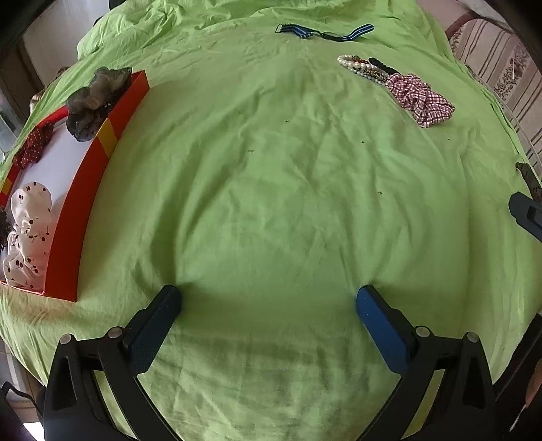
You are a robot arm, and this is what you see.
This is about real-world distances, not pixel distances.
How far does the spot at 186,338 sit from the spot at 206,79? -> ~9.7 in
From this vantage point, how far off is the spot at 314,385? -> ~3.2 in
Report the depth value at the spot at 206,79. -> ~7.3 in
